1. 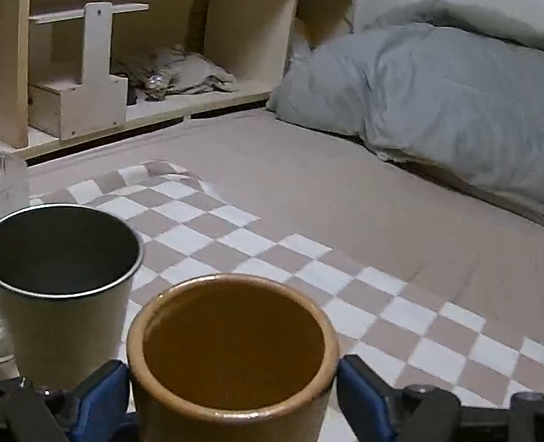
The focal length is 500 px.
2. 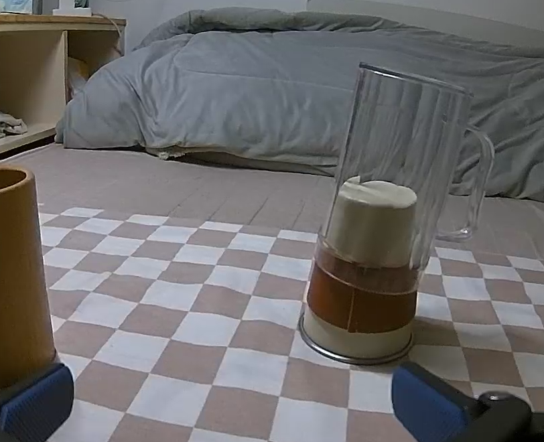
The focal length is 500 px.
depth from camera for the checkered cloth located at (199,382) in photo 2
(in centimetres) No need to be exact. 29 centimetres
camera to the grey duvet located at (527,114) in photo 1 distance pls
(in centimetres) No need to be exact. 88 centimetres
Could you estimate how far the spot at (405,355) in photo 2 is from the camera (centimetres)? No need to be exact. 32 centimetres
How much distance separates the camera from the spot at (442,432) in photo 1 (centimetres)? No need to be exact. 8 centimetres
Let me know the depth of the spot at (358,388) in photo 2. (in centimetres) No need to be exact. 29 centimetres
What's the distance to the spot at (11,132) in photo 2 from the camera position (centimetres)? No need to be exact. 106 centimetres
